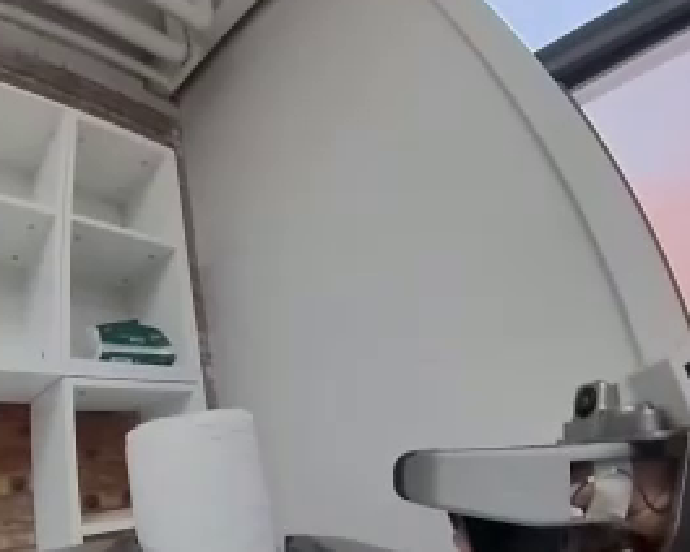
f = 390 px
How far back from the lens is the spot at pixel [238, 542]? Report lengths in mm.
around 86 millimetres
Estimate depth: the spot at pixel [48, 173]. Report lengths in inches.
around 29.0 inches
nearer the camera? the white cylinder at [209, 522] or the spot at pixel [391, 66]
the white cylinder at [209, 522]
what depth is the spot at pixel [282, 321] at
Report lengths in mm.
around 1113 millimetres
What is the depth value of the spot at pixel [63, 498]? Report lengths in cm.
around 44.4 centimetres
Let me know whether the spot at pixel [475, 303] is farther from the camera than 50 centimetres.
yes
